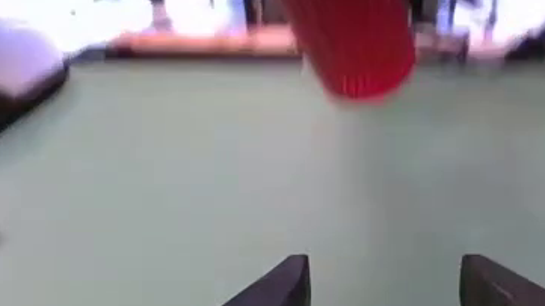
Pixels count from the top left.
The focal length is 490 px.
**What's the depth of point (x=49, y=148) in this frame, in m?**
I'd estimate 0.480 m.

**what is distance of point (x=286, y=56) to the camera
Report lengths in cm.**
Maybe 61.1 cm.

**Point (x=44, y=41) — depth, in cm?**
It's roughly 340.5 cm from the lens.

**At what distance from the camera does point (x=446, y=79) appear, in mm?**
Maybe 517 mm.

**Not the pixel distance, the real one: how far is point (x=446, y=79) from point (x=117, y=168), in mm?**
Just about 341 mm.

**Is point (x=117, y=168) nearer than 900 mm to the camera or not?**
yes

